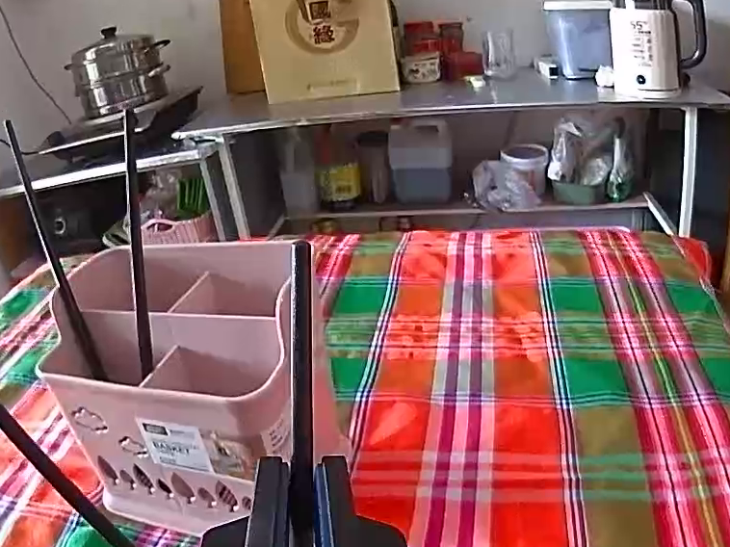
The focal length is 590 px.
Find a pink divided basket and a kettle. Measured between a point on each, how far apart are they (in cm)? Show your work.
Pink divided basket: pixel (178, 443), depth ≈ 28.9 cm
Kettle: pixel (643, 25), depth ≈ 86.9 cm
Difference across the image ≈ 95.1 cm
Depth difference = 86.9 - 28.9 = 58.0 cm
Distance = √(difference across the image² + depth difference²) = √(95.1² + 58.0²) = 111.4 cm
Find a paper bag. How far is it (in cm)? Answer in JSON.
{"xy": [323, 16], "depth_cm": 119.3}
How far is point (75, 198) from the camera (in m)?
1.515
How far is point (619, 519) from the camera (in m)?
0.270
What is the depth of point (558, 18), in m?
1.111
